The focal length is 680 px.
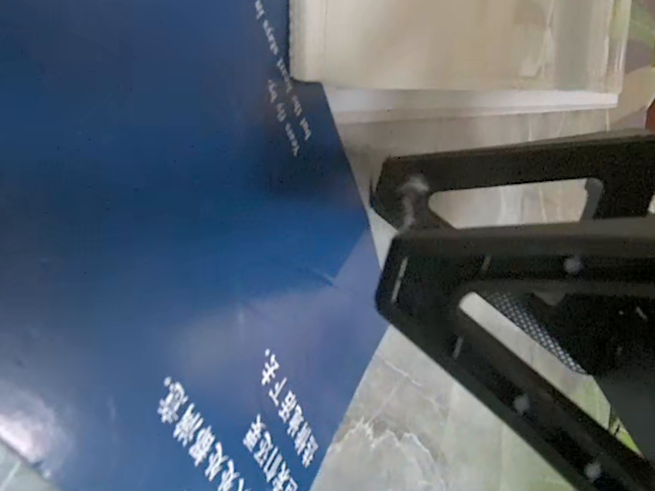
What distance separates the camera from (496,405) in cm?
13.2

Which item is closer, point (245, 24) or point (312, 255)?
point (245, 24)

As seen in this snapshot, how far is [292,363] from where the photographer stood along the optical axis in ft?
0.548

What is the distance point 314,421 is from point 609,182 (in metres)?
0.099

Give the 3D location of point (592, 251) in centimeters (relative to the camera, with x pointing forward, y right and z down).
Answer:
(12.1, 4.5, 0.0)

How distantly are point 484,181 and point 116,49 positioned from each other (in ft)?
0.371

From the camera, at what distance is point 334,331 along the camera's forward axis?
0.595 feet

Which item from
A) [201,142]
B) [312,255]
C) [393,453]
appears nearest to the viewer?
[201,142]

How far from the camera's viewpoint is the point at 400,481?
9.38 inches

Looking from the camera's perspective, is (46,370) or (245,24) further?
(245,24)

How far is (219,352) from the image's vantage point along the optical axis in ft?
0.466

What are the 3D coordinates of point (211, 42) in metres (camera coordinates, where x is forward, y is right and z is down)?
(0.122, -0.022, -0.035)

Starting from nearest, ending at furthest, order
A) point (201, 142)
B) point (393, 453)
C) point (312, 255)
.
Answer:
point (201, 142)
point (312, 255)
point (393, 453)

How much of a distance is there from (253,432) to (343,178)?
0.060 meters

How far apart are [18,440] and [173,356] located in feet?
0.106

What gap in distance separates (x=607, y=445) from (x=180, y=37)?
0.101 meters

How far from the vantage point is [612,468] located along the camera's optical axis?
0.126 m

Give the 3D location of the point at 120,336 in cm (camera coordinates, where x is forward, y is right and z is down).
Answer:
(11.8, -3.6, 1.4)

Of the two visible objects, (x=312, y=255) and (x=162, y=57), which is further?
(x=312, y=255)

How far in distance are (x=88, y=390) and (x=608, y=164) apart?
0.465 feet

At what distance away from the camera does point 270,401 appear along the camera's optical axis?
16.1 centimetres

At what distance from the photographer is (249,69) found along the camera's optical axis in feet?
0.435

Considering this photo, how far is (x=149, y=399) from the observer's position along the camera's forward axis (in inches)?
4.99
